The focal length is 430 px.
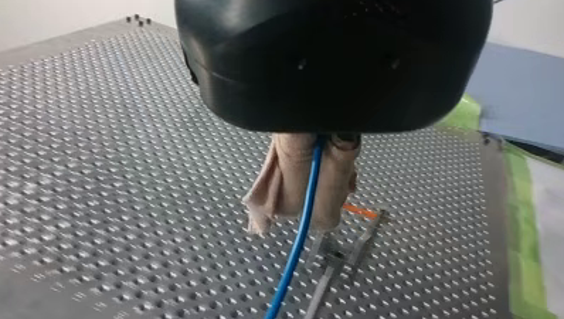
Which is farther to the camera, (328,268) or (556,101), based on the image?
(556,101)

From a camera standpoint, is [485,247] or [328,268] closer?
[328,268]

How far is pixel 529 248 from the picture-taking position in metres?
0.548

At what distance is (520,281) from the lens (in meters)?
0.488

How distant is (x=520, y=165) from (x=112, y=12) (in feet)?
4.420

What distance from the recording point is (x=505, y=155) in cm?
78.1

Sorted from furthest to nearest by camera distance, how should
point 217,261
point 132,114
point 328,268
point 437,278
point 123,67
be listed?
point 123,67 > point 132,114 > point 437,278 > point 217,261 > point 328,268

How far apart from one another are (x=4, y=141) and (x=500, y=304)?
0.578 m

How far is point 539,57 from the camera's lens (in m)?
1.144

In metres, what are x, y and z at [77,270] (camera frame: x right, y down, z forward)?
(-0.178, 0.096, 0.374)

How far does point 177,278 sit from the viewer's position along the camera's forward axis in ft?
1.268

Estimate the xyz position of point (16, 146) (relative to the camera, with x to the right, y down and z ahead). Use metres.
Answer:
(-0.303, -0.014, 0.496)

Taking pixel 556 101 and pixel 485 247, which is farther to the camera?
pixel 556 101

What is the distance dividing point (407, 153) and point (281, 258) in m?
0.354

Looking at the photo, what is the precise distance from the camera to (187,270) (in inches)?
15.69

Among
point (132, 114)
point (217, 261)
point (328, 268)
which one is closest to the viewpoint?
point (328, 268)

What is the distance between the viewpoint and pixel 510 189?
0.674m

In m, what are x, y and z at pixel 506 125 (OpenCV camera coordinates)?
(0.449, -0.068, 0.863)

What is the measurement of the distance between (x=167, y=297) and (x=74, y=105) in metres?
0.356

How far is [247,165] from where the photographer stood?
568mm

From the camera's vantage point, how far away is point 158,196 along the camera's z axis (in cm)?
47.8

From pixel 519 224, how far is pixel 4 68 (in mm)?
771

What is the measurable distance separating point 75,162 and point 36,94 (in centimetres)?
17.5
